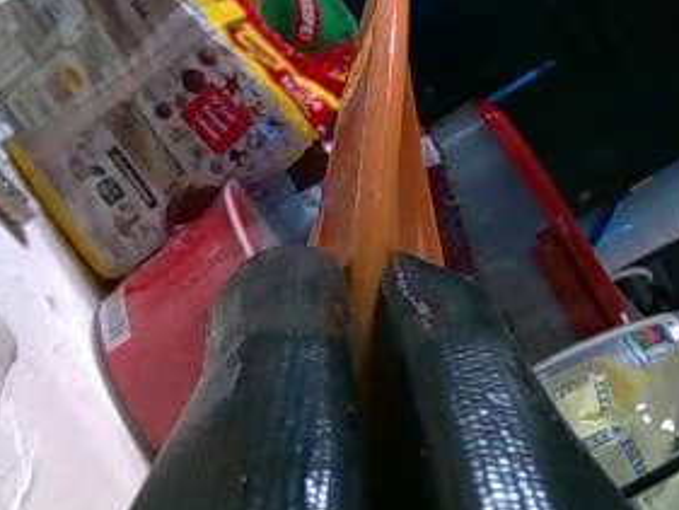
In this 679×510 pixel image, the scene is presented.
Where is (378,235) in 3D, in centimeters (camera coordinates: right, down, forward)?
(0.4, -0.2, 9.3)

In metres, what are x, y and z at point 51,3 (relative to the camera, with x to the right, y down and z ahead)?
(-0.129, -0.112, 0.418)

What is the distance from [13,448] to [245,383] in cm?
25.8

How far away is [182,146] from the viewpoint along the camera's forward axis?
43.2cm

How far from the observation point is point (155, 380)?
0.40 meters

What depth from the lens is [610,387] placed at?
0.47 metres

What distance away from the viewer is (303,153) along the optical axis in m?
0.49

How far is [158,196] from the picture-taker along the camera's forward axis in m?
0.44

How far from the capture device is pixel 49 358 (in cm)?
36.6

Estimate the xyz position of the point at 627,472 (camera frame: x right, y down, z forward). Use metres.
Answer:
(0.130, 0.099, 0.453)

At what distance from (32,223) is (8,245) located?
37 millimetres

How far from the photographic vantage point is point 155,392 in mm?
396

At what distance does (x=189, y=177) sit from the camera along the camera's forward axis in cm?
43.6

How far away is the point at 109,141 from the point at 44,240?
0.175 ft

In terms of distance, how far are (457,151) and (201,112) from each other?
19.7cm

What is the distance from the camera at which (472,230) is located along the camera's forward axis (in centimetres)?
57.1
